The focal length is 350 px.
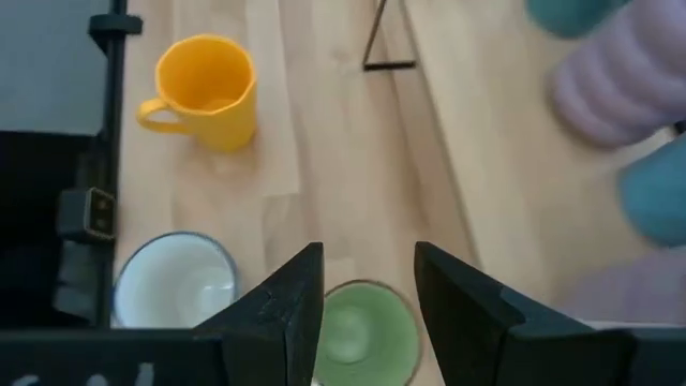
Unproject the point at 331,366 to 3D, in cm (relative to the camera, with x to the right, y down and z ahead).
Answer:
(-0.8, 15.8, 32.5)

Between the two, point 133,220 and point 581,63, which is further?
point 133,220

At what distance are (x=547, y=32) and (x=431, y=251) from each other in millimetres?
317

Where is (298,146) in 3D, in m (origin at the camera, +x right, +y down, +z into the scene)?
(-0.049, -0.059, 0.411)

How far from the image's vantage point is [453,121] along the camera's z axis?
27.1cm

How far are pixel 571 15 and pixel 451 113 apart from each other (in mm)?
143

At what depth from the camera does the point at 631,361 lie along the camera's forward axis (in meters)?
0.037

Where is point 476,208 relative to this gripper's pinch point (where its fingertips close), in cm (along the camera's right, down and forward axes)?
(8.7, -1.0, 14.0)

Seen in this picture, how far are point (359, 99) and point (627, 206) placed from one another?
29.4 cm

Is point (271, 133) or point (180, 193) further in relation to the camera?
point (271, 133)

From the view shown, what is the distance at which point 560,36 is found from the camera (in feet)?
1.031

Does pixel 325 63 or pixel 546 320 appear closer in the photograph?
pixel 546 320

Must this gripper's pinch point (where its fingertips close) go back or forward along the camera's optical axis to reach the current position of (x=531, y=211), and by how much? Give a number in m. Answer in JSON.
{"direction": "forward", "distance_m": 0.146}

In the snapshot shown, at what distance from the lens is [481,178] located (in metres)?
0.258

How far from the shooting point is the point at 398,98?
0.449m

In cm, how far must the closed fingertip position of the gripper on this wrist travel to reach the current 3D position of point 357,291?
18.8

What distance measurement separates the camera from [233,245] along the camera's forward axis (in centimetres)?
36.6

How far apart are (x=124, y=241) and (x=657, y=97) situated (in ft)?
1.496

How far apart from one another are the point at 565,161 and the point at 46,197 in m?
0.489

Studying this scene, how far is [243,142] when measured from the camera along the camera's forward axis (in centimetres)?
39.6

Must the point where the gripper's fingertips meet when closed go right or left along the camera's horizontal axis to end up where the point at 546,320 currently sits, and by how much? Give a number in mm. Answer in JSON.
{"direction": "right", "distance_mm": 26}

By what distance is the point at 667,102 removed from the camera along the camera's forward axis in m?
0.222

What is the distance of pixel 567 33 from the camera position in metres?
0.310

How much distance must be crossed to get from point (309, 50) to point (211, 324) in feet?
1.479

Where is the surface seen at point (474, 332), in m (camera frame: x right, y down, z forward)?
(0.027, 0.027, 0.070)

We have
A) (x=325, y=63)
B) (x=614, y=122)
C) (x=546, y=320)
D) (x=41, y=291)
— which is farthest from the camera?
(x=325, y=63)

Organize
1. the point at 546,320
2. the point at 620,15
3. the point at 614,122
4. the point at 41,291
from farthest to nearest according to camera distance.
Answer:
the point at 41,291
the point at 614,122
the point at 620,15
the point at 546,320
